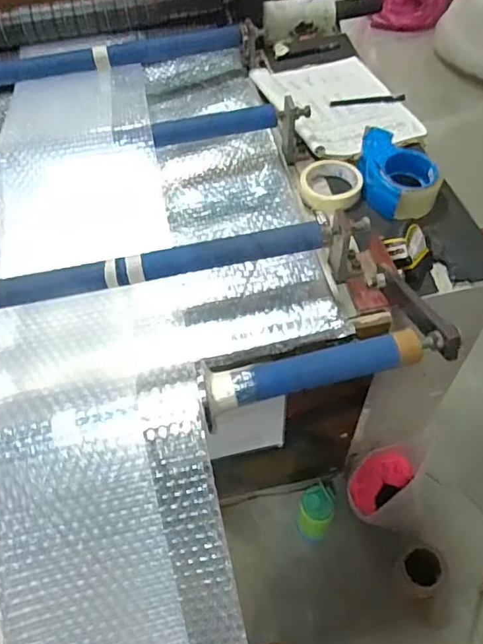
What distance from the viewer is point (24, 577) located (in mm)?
493

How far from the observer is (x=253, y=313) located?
0.69m

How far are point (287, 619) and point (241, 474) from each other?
323 mm

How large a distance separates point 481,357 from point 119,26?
46.77 inches

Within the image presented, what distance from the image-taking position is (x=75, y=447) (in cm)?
51.1

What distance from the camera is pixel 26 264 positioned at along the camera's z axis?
67.5 cm

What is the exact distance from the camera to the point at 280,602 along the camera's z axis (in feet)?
3.77

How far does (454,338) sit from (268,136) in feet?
1.72

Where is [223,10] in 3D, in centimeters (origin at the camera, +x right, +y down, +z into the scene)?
(-3.7, -62.9, 105.7)

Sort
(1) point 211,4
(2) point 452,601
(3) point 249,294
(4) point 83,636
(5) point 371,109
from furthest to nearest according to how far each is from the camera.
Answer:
(2) point 452,601 → (1) point 211,4 → (5) point 371,109 → (3) point 249,294 → (4) point 83,636

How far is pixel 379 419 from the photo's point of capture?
1.01 metres

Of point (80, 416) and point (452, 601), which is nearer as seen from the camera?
point (80, 416)

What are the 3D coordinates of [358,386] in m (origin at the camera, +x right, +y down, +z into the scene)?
(0.191, 0.106, 0.849)

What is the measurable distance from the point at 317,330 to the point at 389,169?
28.9cm

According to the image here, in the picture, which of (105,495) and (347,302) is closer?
(105,495)

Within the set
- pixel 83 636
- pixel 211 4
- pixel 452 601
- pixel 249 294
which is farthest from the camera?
pixel 452 601

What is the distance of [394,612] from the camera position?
3.824 ft

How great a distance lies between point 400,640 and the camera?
114.0cm

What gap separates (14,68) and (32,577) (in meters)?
0.95

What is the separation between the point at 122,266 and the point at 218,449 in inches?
14.52

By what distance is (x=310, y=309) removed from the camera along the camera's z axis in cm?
68.8

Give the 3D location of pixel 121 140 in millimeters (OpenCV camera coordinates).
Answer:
(-176, -266, 764)

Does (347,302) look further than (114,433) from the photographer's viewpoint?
Yes
